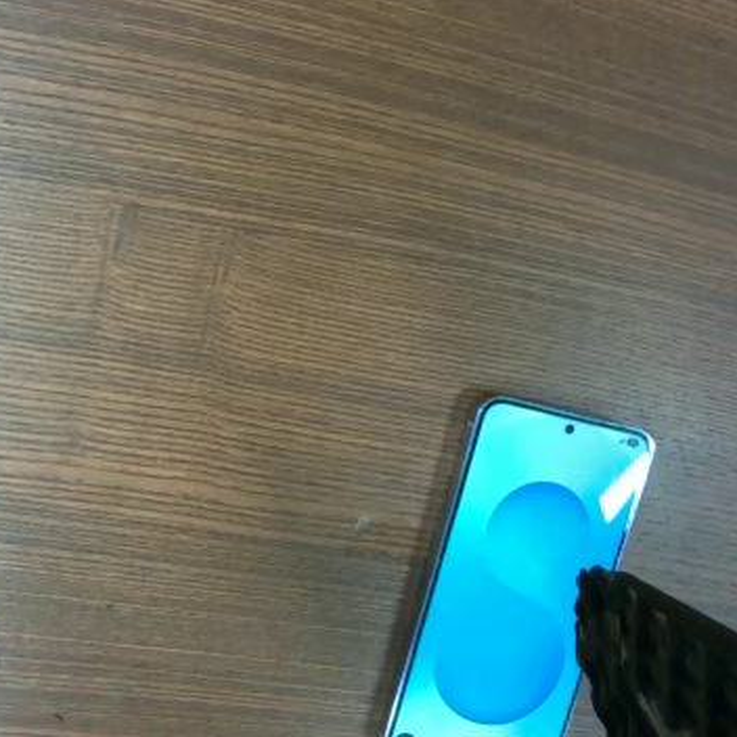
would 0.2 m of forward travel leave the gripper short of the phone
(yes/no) no
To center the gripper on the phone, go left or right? Right for the phone.
